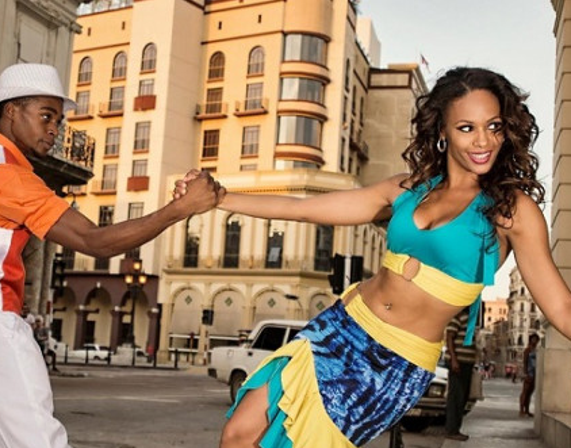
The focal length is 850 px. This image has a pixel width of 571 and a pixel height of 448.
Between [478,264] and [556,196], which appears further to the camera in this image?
[556,196]

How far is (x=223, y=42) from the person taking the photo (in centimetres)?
5142

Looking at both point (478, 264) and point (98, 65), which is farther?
point (98, 65)

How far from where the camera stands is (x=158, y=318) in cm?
4780

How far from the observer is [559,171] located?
12.4m

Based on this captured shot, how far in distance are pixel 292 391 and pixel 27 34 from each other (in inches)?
899

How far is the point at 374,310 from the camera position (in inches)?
110

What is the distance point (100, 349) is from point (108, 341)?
5.07 m

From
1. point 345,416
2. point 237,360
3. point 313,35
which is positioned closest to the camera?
point 345,416

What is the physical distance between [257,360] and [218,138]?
35.6m

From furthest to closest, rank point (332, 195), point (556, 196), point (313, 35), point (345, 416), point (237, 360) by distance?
1. point (313, 35)
2. point (237, 360)
3. point (556, 196)
4. point (332, 195)
5. point (345, 416)

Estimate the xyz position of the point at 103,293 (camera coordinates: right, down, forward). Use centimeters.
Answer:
(-1103, 417, 5089)

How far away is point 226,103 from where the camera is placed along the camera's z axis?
50670mm

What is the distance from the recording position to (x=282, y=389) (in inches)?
105

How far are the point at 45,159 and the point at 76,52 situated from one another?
32943 millimetres

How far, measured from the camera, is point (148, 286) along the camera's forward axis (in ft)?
159

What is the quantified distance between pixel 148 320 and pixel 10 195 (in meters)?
46.9

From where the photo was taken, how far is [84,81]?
174 feet

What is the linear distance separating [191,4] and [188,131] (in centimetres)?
750

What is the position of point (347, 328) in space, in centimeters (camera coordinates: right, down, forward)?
(20, 34, 281)

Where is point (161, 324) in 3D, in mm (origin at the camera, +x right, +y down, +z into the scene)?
(-7039, 5684, 47817)

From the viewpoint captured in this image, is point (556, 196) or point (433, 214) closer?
point (433, 214)

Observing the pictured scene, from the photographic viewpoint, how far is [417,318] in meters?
2.74
